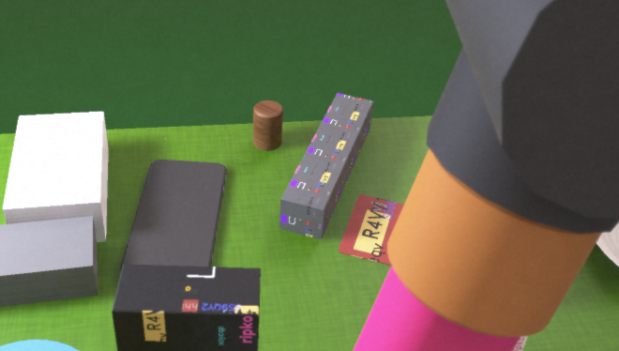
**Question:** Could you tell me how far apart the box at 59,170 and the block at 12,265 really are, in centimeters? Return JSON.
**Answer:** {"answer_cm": 10.7}

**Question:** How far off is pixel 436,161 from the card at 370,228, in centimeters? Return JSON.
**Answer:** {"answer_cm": 46.9}

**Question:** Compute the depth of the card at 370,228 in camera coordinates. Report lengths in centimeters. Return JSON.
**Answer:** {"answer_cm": 75.3}

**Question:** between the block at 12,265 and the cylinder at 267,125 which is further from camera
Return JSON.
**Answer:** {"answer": "cylinder"}

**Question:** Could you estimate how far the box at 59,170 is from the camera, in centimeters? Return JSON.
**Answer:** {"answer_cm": 71.7}

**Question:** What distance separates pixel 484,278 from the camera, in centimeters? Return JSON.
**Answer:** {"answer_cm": 27.9}

